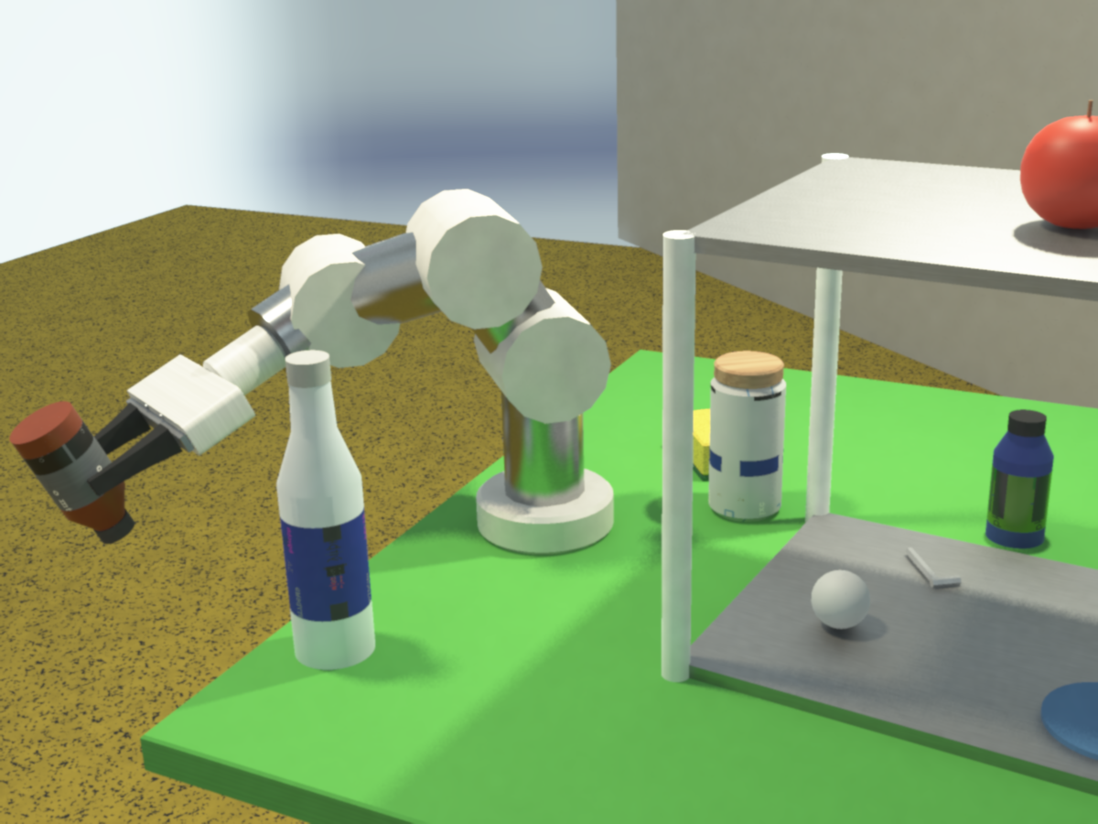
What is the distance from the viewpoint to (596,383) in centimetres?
111.6

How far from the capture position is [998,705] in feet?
2.98

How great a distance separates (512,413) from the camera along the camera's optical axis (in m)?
1.14

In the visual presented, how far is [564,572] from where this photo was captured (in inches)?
44.18

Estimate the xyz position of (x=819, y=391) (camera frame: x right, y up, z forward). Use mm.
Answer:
(228, 17, 1144)

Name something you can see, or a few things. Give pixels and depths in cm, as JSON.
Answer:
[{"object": "jar", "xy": [747, 436], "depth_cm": 116.5}]

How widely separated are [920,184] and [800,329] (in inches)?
148.34

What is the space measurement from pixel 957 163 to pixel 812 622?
3305 mm

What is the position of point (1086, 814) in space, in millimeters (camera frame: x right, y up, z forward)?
(324, -243, 818)

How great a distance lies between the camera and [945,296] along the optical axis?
4.18m

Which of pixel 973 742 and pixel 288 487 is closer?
pixel 973 742

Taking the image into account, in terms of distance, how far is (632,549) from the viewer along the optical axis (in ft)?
3.80

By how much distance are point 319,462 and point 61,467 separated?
9.22 inches

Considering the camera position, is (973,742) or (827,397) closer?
(973,742)

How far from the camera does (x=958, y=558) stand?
43.43 inches

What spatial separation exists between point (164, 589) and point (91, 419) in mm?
1181

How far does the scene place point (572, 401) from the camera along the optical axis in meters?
1.11

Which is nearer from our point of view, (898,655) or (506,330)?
(898,655)
